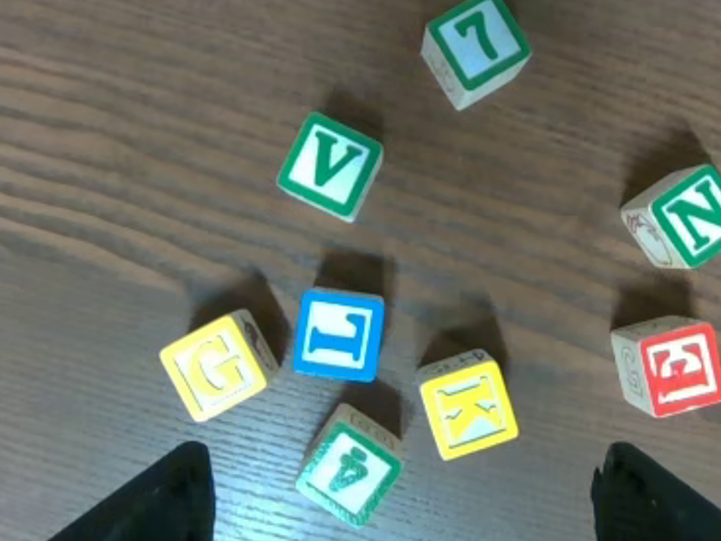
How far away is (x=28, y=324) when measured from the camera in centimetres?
26.8

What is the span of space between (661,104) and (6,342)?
28.8cm

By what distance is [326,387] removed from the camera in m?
0.264

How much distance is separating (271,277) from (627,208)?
0.483 feet

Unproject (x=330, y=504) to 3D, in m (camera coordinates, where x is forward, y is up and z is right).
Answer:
(0.234, -0.085, -0.011)

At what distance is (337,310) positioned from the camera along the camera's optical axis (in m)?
0.233

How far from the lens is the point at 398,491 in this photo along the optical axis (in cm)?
26.4

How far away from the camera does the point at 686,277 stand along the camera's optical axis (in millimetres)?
259

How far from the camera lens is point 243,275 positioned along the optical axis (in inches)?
10.41

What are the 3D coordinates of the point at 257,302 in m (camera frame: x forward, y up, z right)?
(0.264, -0.013, -0.042)

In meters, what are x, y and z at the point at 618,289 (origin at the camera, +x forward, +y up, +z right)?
(0.260, -0.008, 0.108)

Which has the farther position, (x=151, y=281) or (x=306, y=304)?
(x=151, y=281)

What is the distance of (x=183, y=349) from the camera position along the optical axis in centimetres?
23.5

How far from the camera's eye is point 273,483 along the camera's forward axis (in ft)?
0.872

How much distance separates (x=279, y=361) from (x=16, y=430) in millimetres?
110

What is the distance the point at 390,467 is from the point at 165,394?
98 mm

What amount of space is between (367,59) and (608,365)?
0.531 ft

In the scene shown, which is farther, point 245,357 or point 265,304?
point 265,304

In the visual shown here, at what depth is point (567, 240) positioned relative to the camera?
26.0cm

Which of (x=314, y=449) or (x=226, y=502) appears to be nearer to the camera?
(x=314, y=449)

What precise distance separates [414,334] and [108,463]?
0.136 meters
